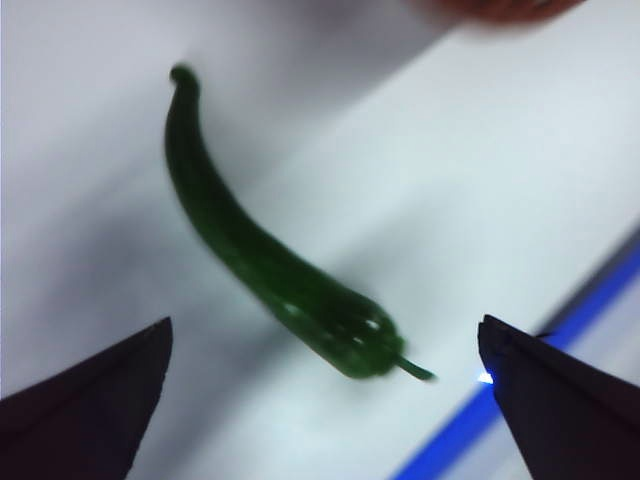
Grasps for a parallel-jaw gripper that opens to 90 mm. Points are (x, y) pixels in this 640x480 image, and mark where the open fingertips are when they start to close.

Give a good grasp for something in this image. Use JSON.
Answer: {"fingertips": [[224, 304], [308, 232]]}

